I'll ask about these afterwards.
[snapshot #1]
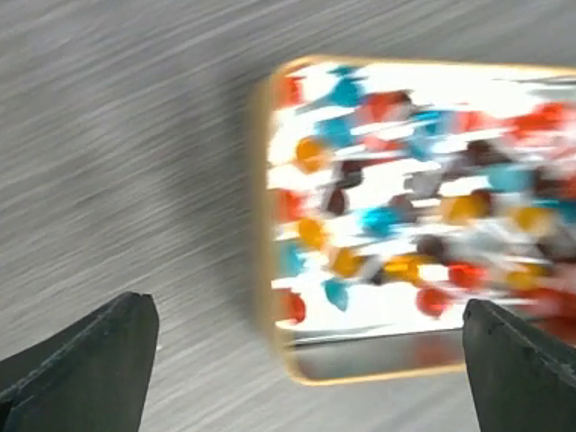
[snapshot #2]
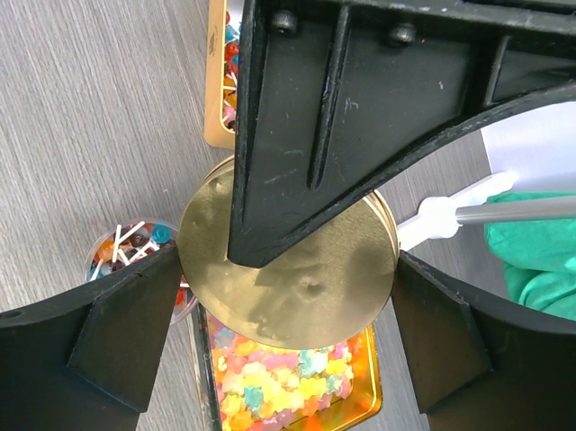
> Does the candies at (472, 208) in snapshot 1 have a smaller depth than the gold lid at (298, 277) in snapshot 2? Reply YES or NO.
NO
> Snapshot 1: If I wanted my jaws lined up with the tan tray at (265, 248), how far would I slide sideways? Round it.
2 centimeters left
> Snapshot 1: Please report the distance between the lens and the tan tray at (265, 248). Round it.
Approx. 25 centimeters
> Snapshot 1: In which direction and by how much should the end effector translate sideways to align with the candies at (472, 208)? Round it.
7 centimeters right
